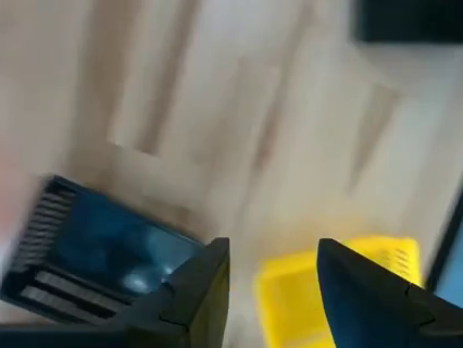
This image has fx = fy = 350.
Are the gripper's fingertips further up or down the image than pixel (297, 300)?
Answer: up
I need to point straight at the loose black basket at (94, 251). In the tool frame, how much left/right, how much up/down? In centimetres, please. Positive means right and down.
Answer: [-15.7, 10.9]
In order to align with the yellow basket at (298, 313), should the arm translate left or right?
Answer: right
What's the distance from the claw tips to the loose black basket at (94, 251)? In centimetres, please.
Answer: 27.4
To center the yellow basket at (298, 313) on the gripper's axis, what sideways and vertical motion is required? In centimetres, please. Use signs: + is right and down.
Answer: [4.2, 18.9]
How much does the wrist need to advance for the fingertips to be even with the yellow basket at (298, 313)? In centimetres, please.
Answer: 21.0
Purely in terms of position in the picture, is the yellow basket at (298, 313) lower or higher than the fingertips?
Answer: lower
